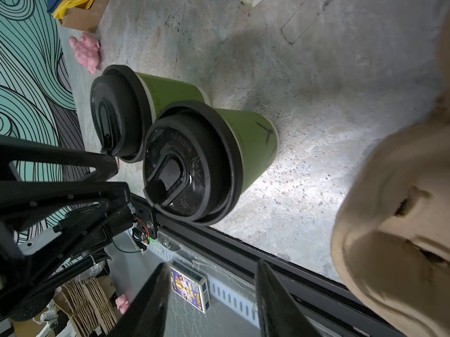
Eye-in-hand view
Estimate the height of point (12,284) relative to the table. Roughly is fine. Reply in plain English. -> Point (12,284) is 208 millimeters above the table.
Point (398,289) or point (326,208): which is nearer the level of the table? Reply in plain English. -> Of point (398,289) and point (326,208), point (326,208) is lower.
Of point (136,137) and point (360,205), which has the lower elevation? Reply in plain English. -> The one that's lower is point (360,205).
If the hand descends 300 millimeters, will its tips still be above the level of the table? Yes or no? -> No
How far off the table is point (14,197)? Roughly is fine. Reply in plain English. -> Measured up from the table, point (14,197) is at 198 millimeters.
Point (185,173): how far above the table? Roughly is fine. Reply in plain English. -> Measured up from the table, point (185,173) is at 121 millimeters.
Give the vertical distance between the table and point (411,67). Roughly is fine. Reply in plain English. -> Relative to the table, the height of point (411,67) is 0 millimeters.
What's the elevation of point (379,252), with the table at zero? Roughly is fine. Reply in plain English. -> Measured up from the table, point (379,252) is at 55 millimeters.
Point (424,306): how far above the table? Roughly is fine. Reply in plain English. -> Relative to the table, the height of point (424,306) is 71 millimeters.
